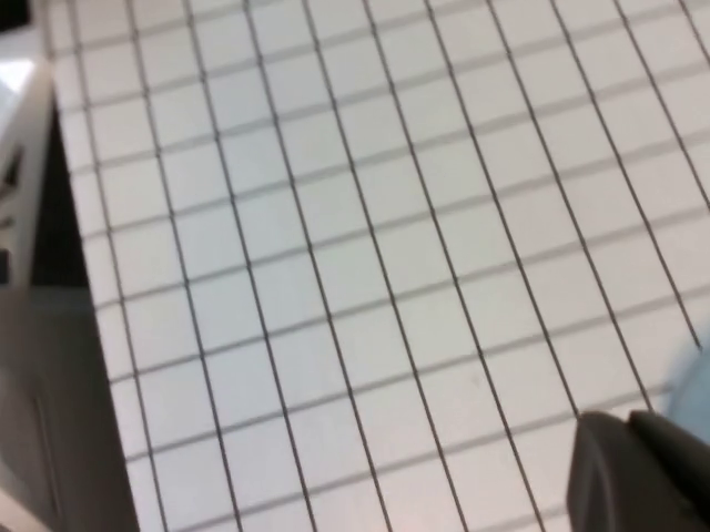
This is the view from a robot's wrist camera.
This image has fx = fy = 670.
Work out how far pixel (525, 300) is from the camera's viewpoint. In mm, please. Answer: Around 406 mm.
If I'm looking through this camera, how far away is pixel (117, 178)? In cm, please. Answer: Around 44.7 cm.
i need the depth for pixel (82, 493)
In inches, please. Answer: Around 16.4 in.
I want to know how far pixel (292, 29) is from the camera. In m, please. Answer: Around 0.468 m.
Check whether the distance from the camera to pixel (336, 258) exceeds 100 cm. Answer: No.
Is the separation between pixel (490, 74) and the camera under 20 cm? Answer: No.
